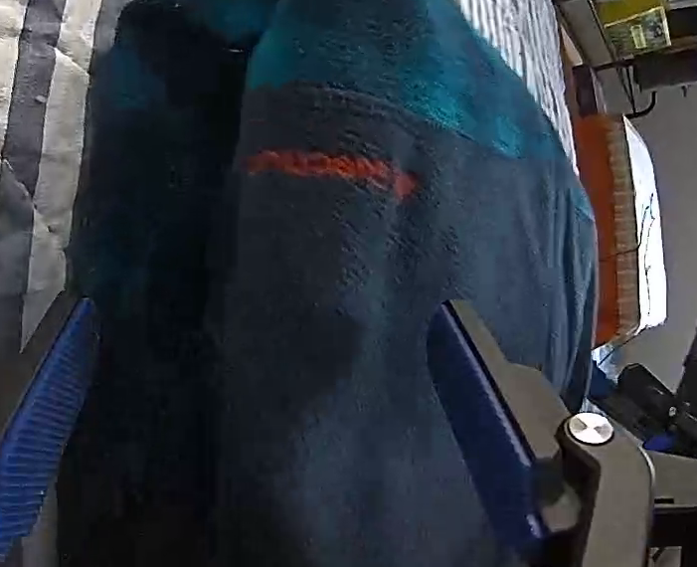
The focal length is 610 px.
Please tell me the depth of point (x=186, y=73) as seen from the camera. In millimeters, please. No need to be exact. Say it as you would aloud. -> one hundred forty millimetres
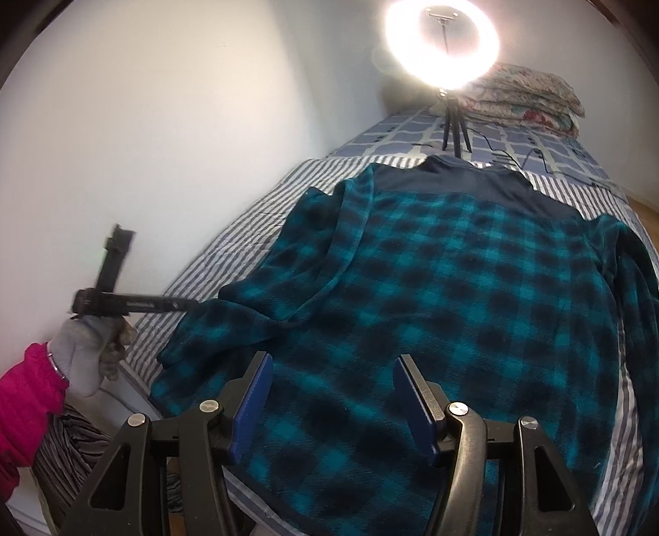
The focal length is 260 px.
Please tell me the depth of point (x=366, y=140) as seen from the camera. In millimeters, please. No need to be exact. Say it as you would aloud. -> eight hundred seventy-two millimetres
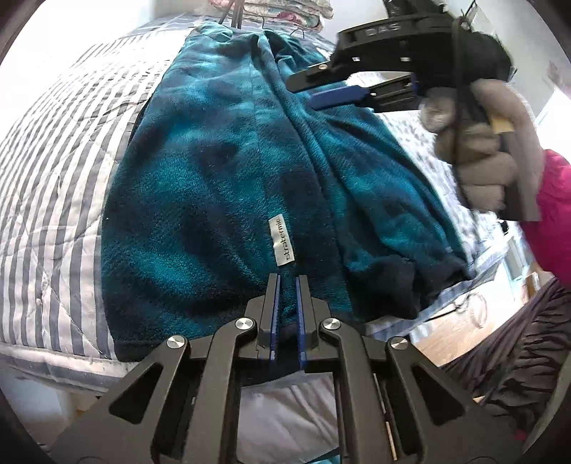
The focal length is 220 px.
Please tell me the depth of point (x=229, y=50) as seen from the camera. In millimeters, please. No need to be exact. Say it as you would aloud. -> two hundred forty-eight millimetres
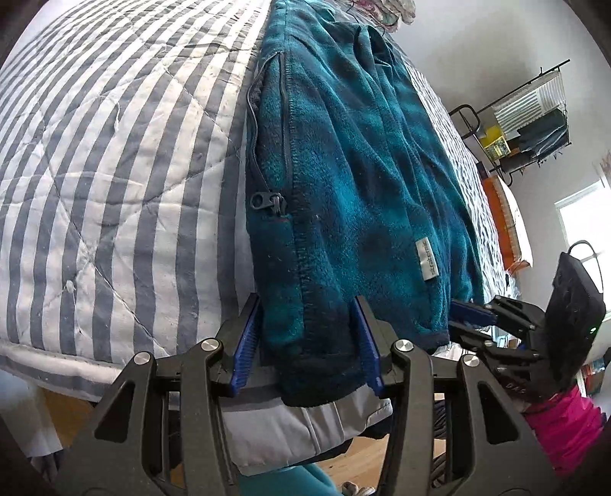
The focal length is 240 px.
Please tell me the depth of point (x=403, y=193) as seen from the camera. In millimeters, please. No need to be exact. Say it as you would aloud. -> one hundred fifty-nine millimetres
